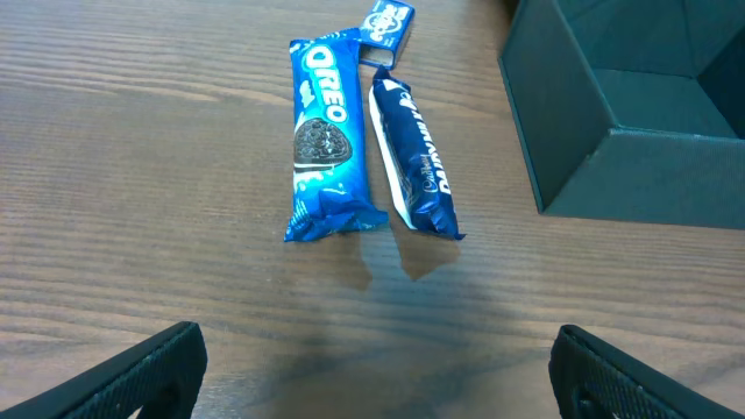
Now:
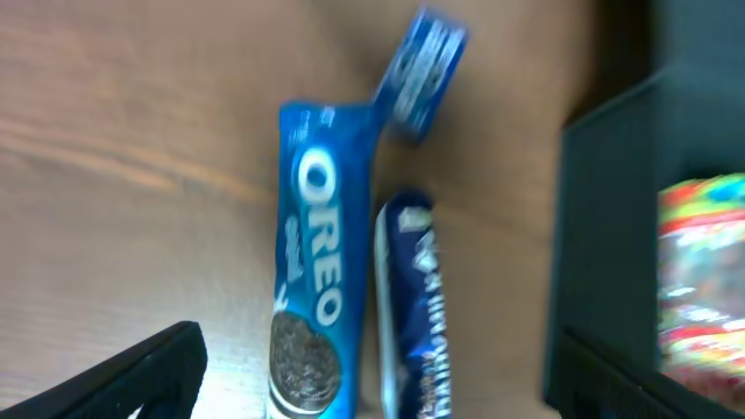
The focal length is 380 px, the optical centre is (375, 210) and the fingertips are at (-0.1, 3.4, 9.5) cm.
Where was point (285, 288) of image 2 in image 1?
[303, 112]
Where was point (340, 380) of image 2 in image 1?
[350, 151]
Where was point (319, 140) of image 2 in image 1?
[318, 43]
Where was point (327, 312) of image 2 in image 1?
[335, 115]
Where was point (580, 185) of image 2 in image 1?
[517, 70]
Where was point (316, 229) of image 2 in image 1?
[321, 77]
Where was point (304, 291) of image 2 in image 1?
[317, 105]
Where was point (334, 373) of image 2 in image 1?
[345, 145]
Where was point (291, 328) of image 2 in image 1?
[308, 127]
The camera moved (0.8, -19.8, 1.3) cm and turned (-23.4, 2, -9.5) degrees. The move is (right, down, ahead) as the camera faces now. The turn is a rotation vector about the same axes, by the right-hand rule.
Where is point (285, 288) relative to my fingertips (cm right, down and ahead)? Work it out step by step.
Same point in image 1: (303, 112)
Lens distortion: small
With the camera's turn undone = (303, 112) rotated by (23.4, -2, 9.5) degrees = (307, -102)
Parallax in y = -102 - 288 = -390 px
Pixels from centre = -102 - 210 = -312 px
Depth = (focal length × move down - pixels from centre × move ahead) / parallax = (380 × (-19.8) - (-312) × 1.3) / (-390) = (-7524 - (-405.6)) / (-390) = -7118.4 / (-390) = 18.3 cm
Right of the camera = (x - centre x) × depth / focal length = (285 - 375) × 18.3 / 380 = -4.3 cm
Down from the camera = (y - centre y) × depth / focal length = (288 - 210) × 18.3 / 380 = 3.8 cm
From the fingertips = (right, down, depth) - fingertips = (-4.3, 3.8, 18.3) - (-0.1, 3.4, 9.5) = (-4.2, 0.4, 8.8) cm
Would the fingertips close on that exact spot? no
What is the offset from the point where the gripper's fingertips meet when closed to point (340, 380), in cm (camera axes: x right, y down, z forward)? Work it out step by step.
Same point in image 1: (350, 151)
Lens distortion: small
With the camera's turn undone = (350, 151) rotated by (23.4, -2, 9.5) degrees = (357, -35)
Parallax in y = -35 - 380 = -415 px
Pixels from centre = -35 - 210 = -245 px
Depth = (focal length × move down - pixels from centre × move ahead) / parallax = (380 × (-19.8) - (-245) × 1.3) / (-415) = (-7524 - (-318.5)) / (-415) = -7205.5 / (-415) = 17.4 cm
Right of the camera = (x - centre x) × depth / focal length = (340 - 375) × 17.4 / 380 = -1.6 cm
Down from the camera = (y - centre y) × depth / focal length = (380 - 210) × 17.4 / 380 = 7.8 cm
From the fingertips = (right, down, depth) - fingertips = (-1.6, 7.8, 17.4) - (-0.1, 3.4, 9.5) = (-1.5, 4.4, 7.9) cm
Would the fingertips close on that exact spot? no
